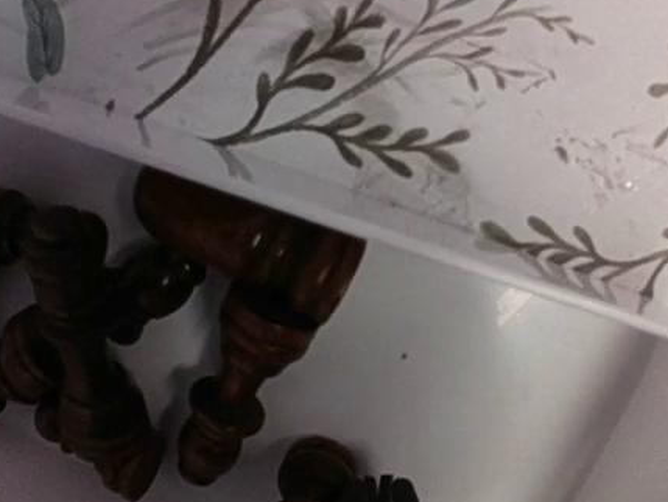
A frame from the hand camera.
At what distance from the camera does the tray at column 550, row 393 appear? Use centimeters.
Answer: About 9.8cm.
Measure how far the surface at column 41, row 42 and the tray at column 550, row 393 are from each other. Use centimeters.
Answer: About 12.5cm.
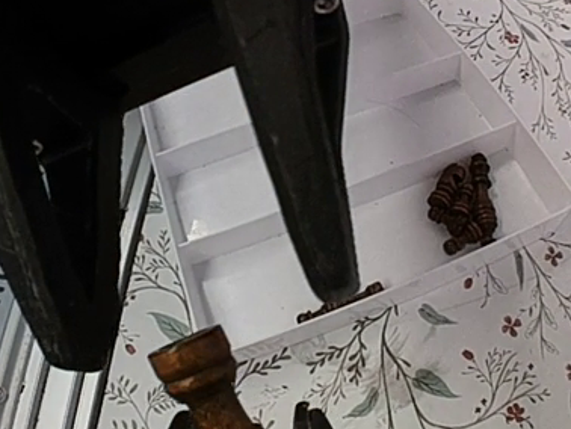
At what distance from the camera does the tray at column 408, row 65 appear? Use centimeters.
Answer: About 43.2cm.
Measure how far the dark rook at column 216, row 413 and the tray at column 408, row 65 are from each other. Use centimeters.
Answer: About 40.6cm.
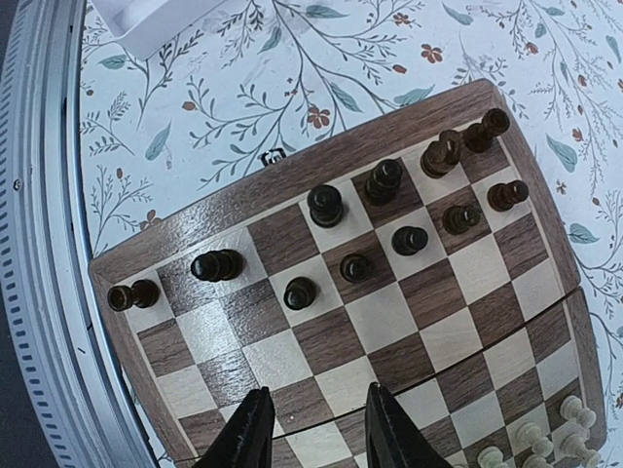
At what distance from the camera does the board at column 385, row 317 appear? Use centimeters.
Answer: About 16.8cm.
Measure how far the surface at column 83, row 116 and the board at column 385, row 317 are from each other. Use centimeters.
Answer: About 27.1cm.
